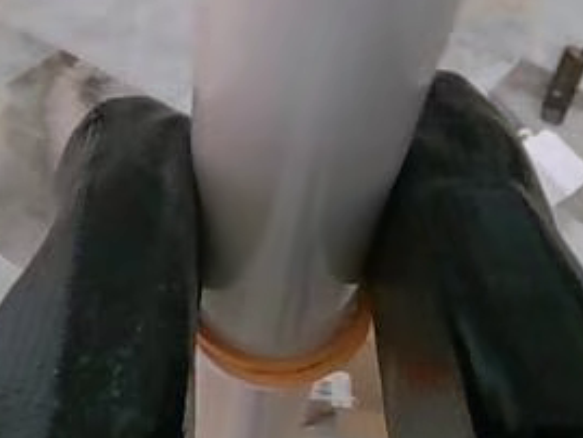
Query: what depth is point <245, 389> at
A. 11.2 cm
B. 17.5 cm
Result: A
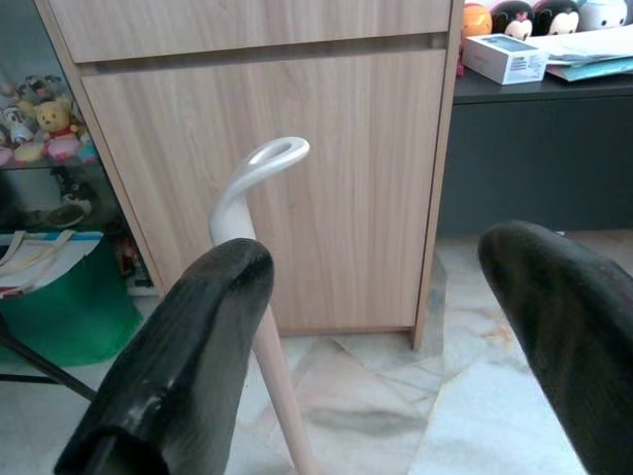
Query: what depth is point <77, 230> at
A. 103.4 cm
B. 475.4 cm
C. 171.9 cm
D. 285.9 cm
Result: A
